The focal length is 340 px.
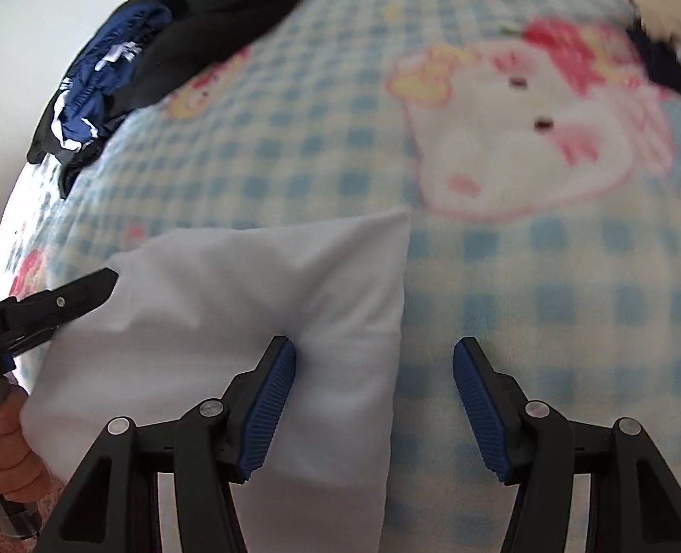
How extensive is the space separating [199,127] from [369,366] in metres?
0.24

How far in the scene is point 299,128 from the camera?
18.9cm

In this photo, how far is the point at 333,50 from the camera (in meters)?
0.22

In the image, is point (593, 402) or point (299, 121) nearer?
point (593, 402)

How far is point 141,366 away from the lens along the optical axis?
0.14 meters

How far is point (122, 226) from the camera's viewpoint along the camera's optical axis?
0.23m

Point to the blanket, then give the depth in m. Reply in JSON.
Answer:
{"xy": [591, 312], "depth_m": 0.095}

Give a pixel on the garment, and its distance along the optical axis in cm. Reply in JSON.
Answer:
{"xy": [264, 296], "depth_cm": 12.6}

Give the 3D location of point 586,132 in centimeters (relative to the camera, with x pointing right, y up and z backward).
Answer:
(12.2, 7.1, -12.3)

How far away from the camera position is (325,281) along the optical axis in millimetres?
122

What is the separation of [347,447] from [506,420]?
0.189ft

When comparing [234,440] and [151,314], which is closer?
[234,440]

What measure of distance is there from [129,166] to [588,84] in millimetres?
382

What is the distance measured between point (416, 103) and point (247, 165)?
0.351 feet

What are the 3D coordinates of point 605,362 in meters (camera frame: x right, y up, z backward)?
(0.090, -0.031, -0.087)

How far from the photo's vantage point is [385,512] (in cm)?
10.3

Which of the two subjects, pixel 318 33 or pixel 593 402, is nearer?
pixel 593 402

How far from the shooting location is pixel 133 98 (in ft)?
1.06

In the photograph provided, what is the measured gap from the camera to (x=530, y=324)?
10.4 cm
